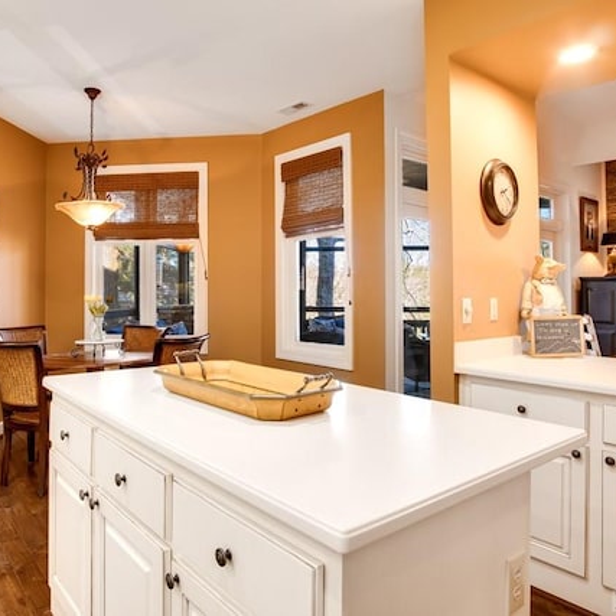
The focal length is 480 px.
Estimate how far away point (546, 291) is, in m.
2.61
